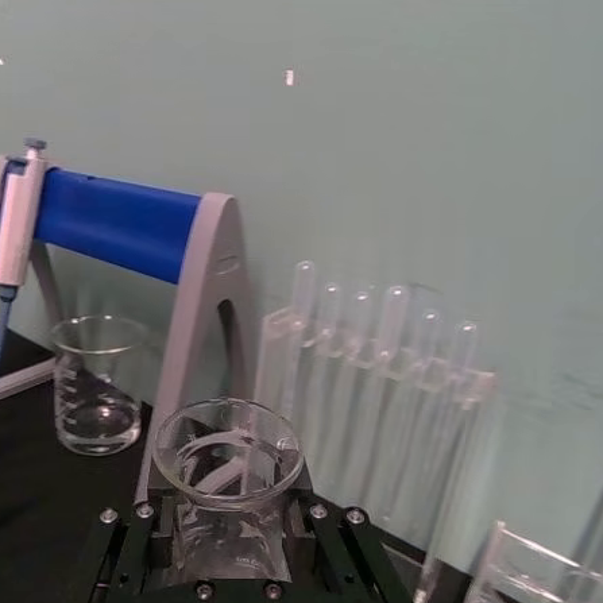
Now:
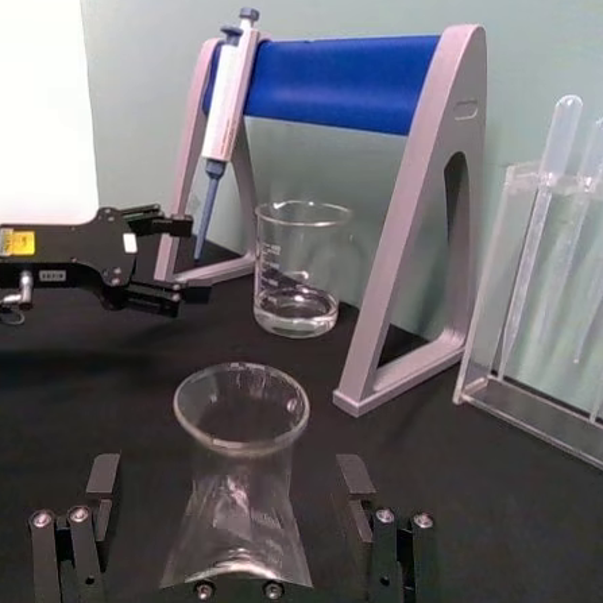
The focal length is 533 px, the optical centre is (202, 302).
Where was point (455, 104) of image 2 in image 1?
[216, 261]
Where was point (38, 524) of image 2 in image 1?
out of view
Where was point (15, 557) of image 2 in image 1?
out of view
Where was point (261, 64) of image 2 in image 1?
[49, 191]
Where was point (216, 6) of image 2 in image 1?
[15, 109]
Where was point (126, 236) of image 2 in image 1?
out of view
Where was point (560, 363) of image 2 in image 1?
[327, 471]
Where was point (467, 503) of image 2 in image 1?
out of view
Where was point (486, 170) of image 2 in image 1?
[258, 299]
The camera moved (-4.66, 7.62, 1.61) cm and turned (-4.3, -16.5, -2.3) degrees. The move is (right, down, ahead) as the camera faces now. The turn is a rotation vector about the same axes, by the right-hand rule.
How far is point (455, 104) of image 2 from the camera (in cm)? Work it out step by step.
Same point in image 1: (216, 261)
Lens distortion: small
Corrected for the turn = (216, 261) rotated by (4.3, 16.5, 2.3) degrees = (379, 221)
Disparity in y = 221 − 104 = 117 px
Pixels from centre = 221 − 302 = -81 px
Depth = (focal length × move down − pixels from centre × move ahead) ÷ disparity = (533 × 7.62 − (-81) × 1.61) ÷ 117 = (4061.46 − (-130.41)) ÷ 117 = 4191.87 ÷ 117 = 35.8 cm
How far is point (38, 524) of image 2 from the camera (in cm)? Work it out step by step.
Same point in image 1: out of view, so can't triangulate
Depth ≈ 13.5 cm
